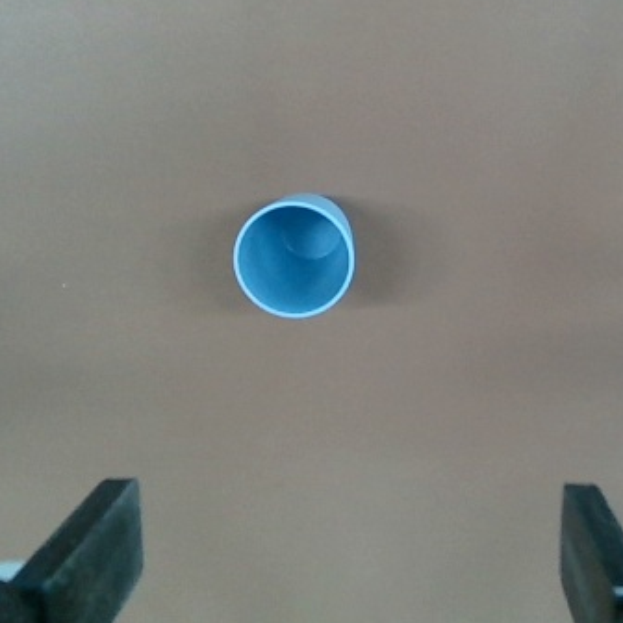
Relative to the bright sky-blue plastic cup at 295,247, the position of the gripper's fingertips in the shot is lower.
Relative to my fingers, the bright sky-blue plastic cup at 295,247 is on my left.
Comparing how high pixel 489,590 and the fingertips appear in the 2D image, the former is lower.
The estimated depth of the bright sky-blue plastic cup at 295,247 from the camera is 567 millimetres.
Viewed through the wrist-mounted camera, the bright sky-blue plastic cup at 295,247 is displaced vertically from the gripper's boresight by 7 millimetres up.
